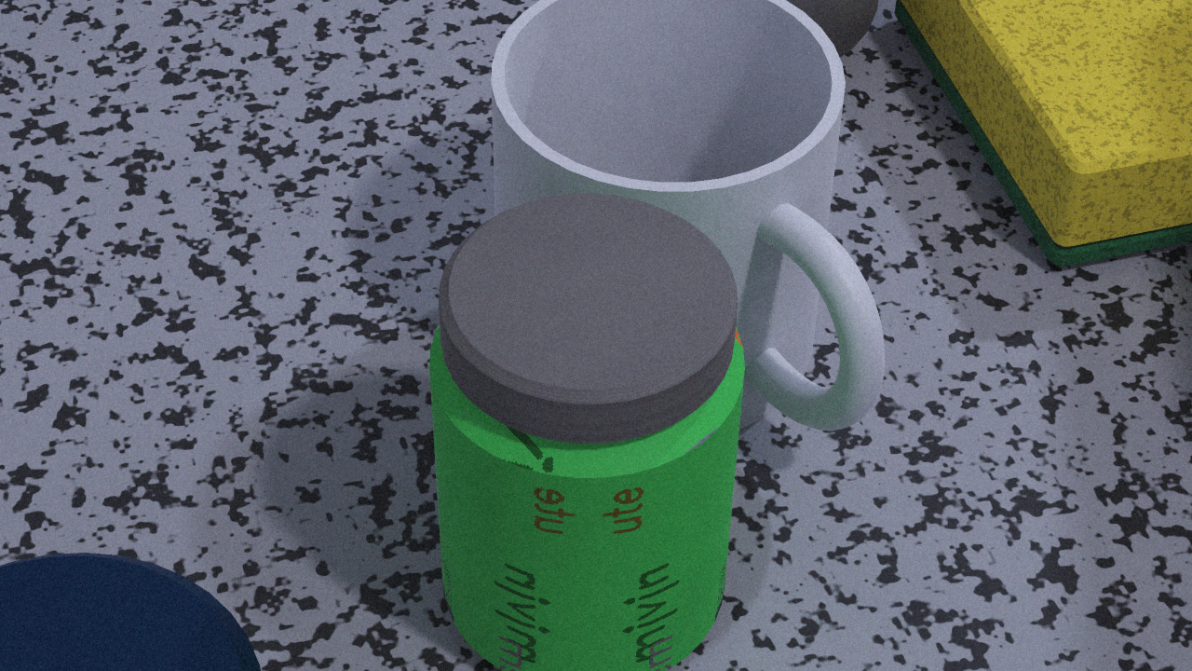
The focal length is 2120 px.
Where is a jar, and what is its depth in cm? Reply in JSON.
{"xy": [586, 434], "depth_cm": 39.7}
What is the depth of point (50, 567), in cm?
43.7
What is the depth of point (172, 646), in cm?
42.3
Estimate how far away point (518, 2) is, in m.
0.632
